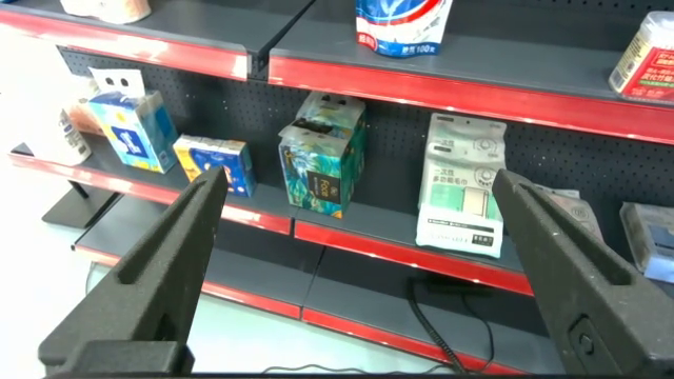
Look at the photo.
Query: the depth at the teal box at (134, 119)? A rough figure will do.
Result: 75 centimetres
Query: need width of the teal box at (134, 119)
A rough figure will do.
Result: 15 centimetres
